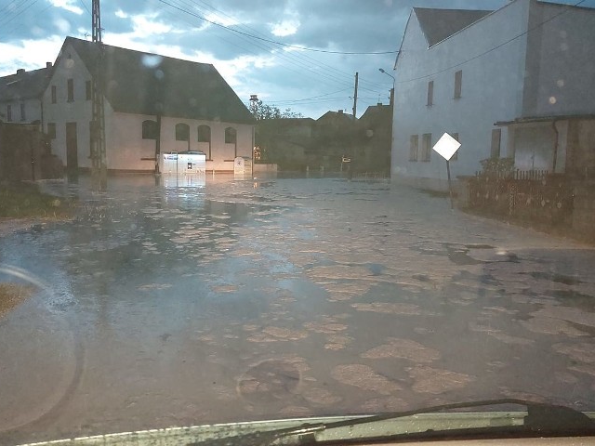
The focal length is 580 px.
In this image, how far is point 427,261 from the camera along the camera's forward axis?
950 centimetres

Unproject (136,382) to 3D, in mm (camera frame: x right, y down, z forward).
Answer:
(-1189, 1174, 4267)

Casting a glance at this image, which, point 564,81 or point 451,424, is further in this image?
point 564,81

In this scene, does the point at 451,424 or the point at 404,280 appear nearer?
the point at 451,424

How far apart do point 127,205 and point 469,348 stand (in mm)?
14670

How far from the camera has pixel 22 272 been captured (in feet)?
26.5

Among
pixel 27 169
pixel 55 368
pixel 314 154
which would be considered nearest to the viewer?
pixel 55 368

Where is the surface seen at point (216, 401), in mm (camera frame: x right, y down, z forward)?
(-554, 1216, 3954)

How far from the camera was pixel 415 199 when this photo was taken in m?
23.4

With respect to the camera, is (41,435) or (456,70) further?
(456,70)

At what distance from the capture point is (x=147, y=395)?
404 centimetres

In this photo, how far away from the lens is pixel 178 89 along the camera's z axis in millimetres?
46891

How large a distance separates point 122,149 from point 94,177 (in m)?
19.1

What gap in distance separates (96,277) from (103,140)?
55.1 ft

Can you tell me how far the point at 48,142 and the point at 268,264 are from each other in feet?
101

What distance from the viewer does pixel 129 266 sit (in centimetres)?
860

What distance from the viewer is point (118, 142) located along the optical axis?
135 feet

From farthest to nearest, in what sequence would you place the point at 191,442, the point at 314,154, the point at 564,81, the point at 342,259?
the point at 314,154 → the point at 564,81 → the point at 342,259 → the point at 191,442

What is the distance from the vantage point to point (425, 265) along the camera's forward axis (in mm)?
9158

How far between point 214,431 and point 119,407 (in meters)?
1.42

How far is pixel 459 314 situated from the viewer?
6359 millimetres

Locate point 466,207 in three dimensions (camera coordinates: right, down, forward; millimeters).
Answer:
(5204, -474, 18232)

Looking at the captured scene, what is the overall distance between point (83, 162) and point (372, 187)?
22707 mm
